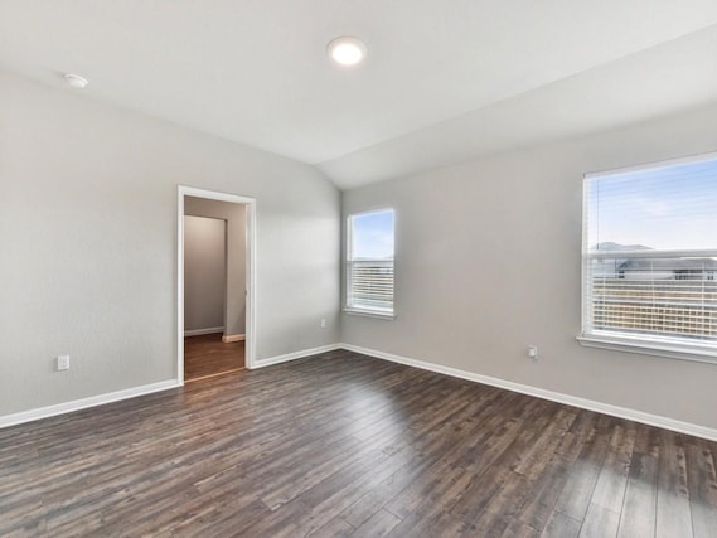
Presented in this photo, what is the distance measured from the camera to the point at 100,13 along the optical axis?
1966 mm

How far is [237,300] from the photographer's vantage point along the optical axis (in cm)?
614

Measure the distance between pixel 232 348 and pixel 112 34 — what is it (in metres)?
4.32

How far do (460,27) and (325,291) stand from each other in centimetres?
375

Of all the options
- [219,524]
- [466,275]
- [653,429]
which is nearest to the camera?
[219,524]

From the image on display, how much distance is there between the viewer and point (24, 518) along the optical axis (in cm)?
167

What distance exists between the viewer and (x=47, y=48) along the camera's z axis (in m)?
2.30

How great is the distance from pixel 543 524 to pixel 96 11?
3.77 m

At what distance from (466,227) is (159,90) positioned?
335 centimetres

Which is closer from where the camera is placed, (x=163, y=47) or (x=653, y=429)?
(x=163, y=47)

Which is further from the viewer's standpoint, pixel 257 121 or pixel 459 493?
pixel 257 121

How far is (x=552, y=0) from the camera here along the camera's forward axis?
6.16 feet

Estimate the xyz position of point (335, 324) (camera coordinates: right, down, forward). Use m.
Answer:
(-0.37, 0.88, 5.32)

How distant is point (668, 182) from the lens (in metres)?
2.80

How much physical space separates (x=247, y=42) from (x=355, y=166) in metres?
2.53

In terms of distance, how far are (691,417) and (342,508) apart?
2.84 meters

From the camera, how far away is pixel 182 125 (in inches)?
140

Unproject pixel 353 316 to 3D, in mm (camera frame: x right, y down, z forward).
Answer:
(-87, 748, 5230)

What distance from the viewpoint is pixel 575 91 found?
2722mm

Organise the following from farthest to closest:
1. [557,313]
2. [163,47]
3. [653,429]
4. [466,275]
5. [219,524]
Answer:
[466,275]
[557,313]
[653,429]
[163,47]
[219,524]

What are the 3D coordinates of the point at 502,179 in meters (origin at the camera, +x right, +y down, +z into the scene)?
(1.56, -0.98, 3.68)

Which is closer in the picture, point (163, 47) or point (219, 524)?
point (219, 524)

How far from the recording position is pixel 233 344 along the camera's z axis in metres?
5.68
